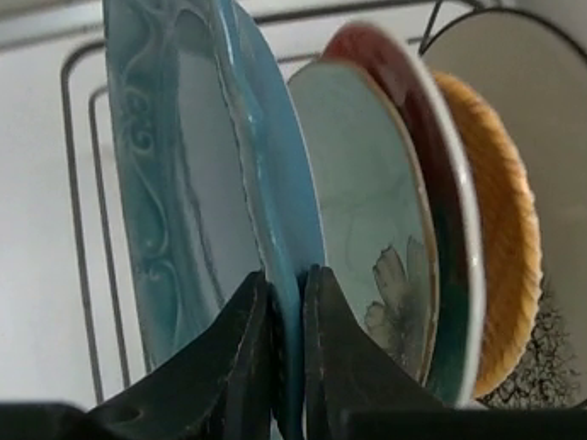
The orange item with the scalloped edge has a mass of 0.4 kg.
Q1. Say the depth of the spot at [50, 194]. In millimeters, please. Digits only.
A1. 461

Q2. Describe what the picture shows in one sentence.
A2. A dark gripper is holding a teal plate by its edge beside several other colourful plates in a wire rack.

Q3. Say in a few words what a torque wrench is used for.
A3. Tightening bolts to a set torque

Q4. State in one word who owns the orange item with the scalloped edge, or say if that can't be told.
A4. Unknown

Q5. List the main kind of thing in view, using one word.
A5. Plates

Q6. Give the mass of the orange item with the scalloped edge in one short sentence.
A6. Its mass is 0.4 kg.

